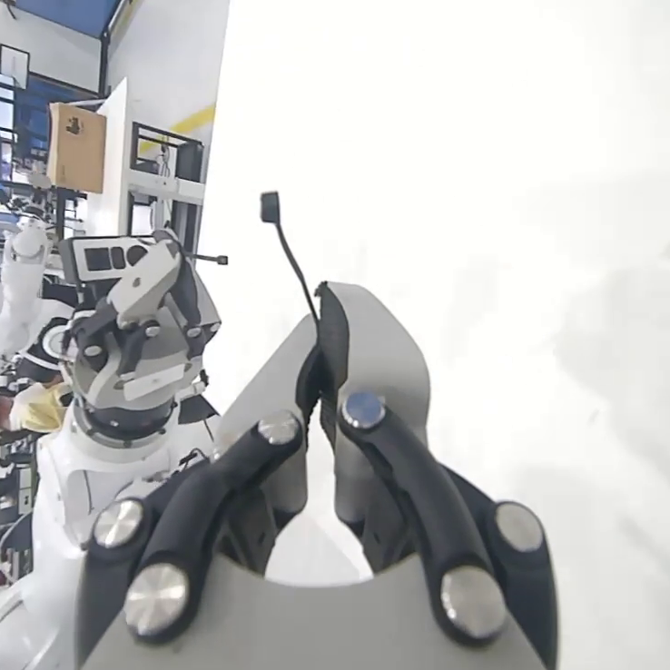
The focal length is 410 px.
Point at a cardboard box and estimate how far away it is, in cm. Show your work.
Position in the image: (74, 130)
Edge pixels: (74, 190), (78, 107)
Apparent size = √((78 − 74)² + (190 − 107)²) = 83 px
Actual size ≈ 28.1 cm
Distance = focal length × actual size / apparent size = 410 × 28.1 / 83 = 138.8 cm
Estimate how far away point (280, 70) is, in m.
0.42
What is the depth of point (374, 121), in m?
0.31
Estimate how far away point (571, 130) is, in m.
0.20
